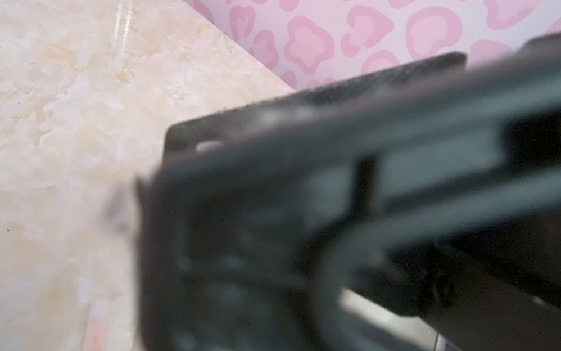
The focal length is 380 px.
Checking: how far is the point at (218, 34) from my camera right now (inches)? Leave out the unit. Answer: 25.0
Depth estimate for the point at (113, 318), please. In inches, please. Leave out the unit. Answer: 10.9
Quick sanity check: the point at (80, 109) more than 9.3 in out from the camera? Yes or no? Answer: Yes
